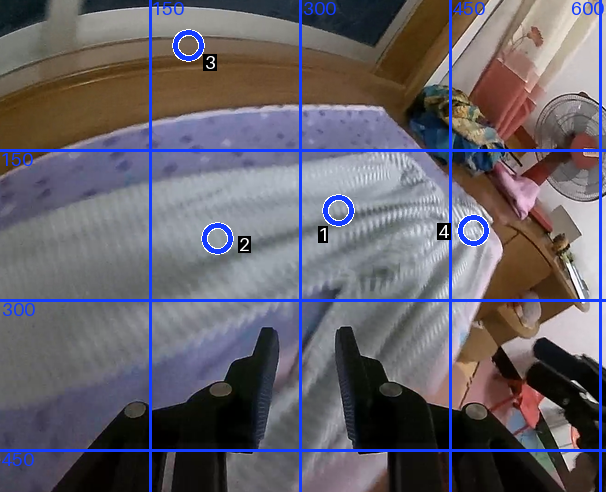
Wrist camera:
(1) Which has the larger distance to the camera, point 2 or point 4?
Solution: Point 4.
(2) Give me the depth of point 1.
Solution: 12.7 inches.
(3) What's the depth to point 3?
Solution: 10.7 inches.
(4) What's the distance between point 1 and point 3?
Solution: 11.4 inches.
